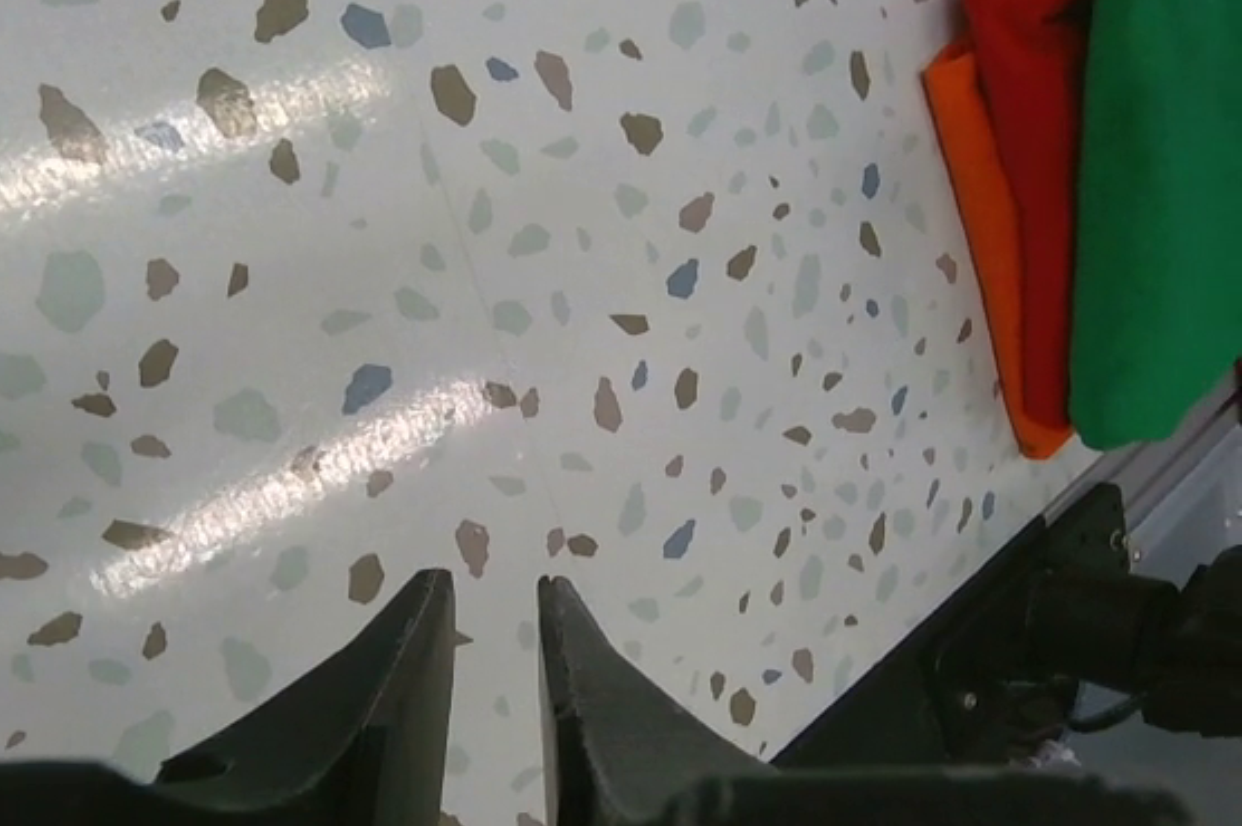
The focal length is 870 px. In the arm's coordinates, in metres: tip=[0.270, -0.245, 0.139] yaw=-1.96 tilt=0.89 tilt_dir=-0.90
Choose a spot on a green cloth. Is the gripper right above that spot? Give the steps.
Green cloth: at (1160, 164)
Spot straight below the gripper: (280, 490)
Offset right in the image ~ 0.351 m
Offset up in the image ~ 0.125 m
Image right, in the arm's axes = (cos(yaw), sin(yaw)) = (cos(-1.96), sin(-1.96)) = (-0.379, -0.925)
Image up, in the arm's axes = (-sin(yaw), cos(yaw)) = (0.925, -0.379)
Move = offset right * image right + offset up * image up = 0.351 * (-0.379, -0.925) + 0.125 * (0.925, -0.379) = (-0.017, -0.372) m
Goal = tip + move = (0.270, -0.245) + (-0.017, -0.372) = (0.253, -0.617) m
Length of the move = sqrt((-0.017)**2 + (-0.372)**2) = 0.372 m
Lined up (within 0.02 m)? 0.372 >= 0.02, so no
